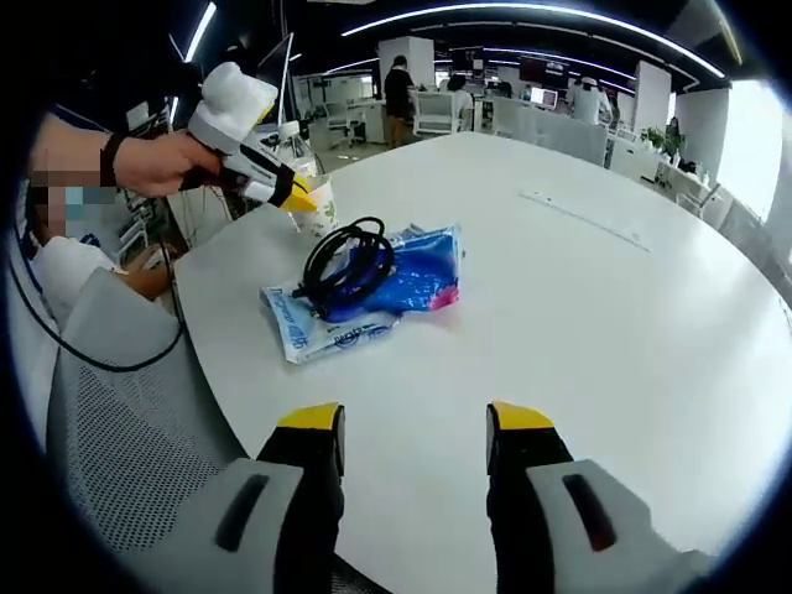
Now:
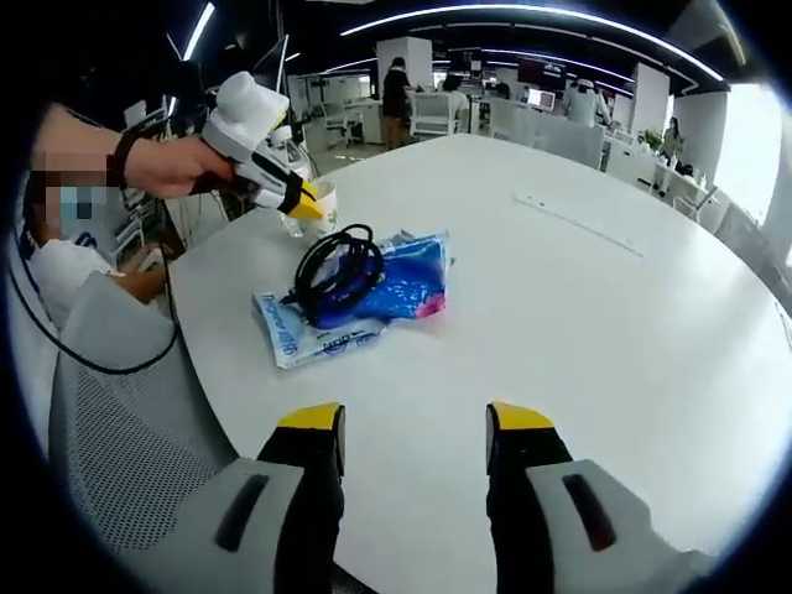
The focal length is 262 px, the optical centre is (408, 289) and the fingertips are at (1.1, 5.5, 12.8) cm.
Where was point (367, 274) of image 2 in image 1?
[378, 266]
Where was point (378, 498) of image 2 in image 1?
[379, 497]
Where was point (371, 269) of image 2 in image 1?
[382, 262]
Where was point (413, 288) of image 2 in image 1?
[426, 281]
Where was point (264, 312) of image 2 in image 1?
[273, 306]
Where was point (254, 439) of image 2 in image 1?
[258, 438]
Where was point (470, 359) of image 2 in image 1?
[483, 352]
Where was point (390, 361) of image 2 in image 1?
[401, 356]
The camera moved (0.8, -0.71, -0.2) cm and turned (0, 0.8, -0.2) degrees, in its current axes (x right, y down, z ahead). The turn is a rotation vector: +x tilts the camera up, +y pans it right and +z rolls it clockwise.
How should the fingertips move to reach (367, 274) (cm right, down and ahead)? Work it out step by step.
In image 1: (378, 266)
Lens distortion: small
Without the rotation = (378, 266) rotated by (0, -0.8, 0.2) degrees = (374, 266)
Shift in y = 266 - 274 = -8 px, too small to triangulate
Estimated depth ~ 27.0 cm
Right of the camera = (x - centre x) * depth / focal length = (367 - 408) * 27.0 / 262 = -4.2 cm
Down from the camera = (y - centre y) * depth / focal length = (274 - 289) * 27.0 / 262 = -1.5 cm
From the fingertips = (right, down, depth) - fingertips = (-4.2, -1.5, 27.0) - (1.1, 5.5, 12.8) = (-5.3, -7.0, 14.2) cm
Would closing now pinch that exact spot? no
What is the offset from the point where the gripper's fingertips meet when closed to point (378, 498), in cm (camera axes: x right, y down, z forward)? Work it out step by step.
In image 1: (379, 497)
Lens distortion: too large to triangulate
Estimated depth ~ 14.2 cm
Right of the camera ~ -2.2 cm
Down from the camera ~ 15.0 cm
From the fingertips = (right, down, depth) - fingertips = (-2.2, 15.0, 14.2) - (1.1, 5.5, 12.8) = (-3.3, 9.5, 1.4) cm
Would closing now pinch that exact spot? no
